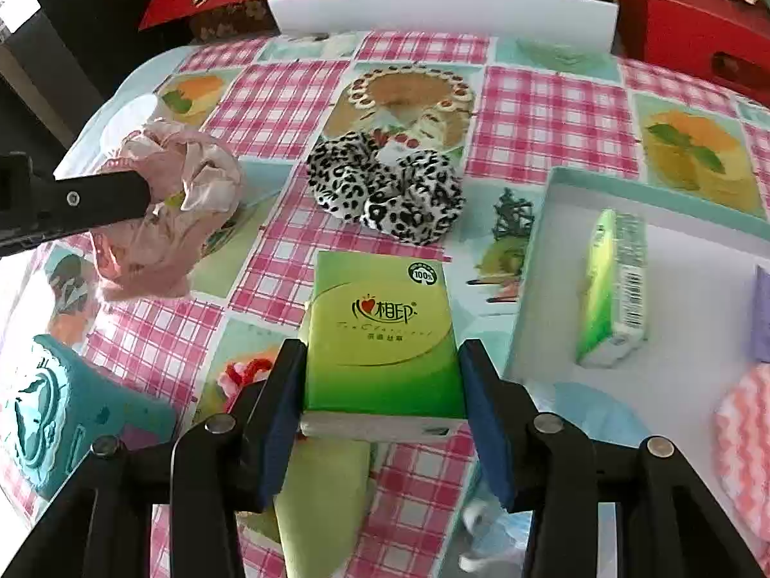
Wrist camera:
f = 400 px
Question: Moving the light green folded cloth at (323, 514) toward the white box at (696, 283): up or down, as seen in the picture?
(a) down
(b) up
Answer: b

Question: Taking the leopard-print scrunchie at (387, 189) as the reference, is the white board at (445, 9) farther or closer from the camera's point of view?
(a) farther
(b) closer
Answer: a

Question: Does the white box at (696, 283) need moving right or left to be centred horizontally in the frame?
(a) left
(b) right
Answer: a

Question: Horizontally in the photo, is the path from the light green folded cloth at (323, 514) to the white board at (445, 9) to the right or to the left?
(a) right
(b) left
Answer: a

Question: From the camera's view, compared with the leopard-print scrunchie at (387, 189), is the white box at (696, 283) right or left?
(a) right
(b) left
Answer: a

